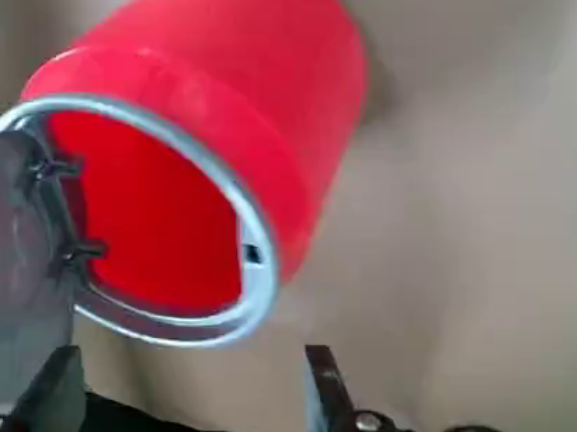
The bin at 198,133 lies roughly 0.105 m from the fingertips.
